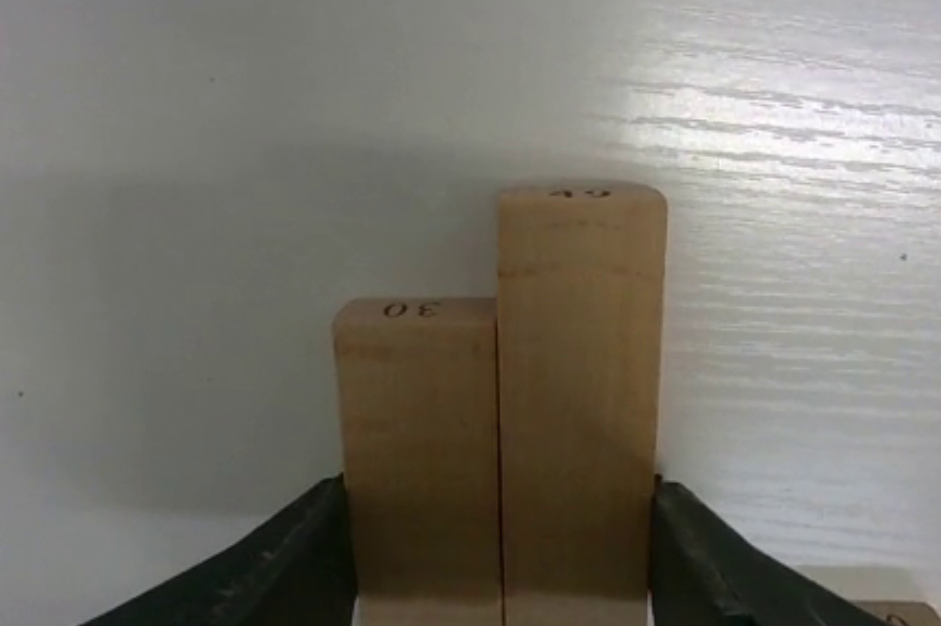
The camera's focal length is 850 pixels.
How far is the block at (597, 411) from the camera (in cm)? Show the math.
True size ~ 2.4 cm
Edge pixels: (500, 411), (657, 411)
Apparent size = 657 - 500 = 157 px
Depth = focal length * true size / apparent size = 850 * 2.4 / 157 = 13.0 cm
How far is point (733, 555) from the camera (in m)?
0.103
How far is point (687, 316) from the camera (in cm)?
13.9
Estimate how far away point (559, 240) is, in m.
0.119
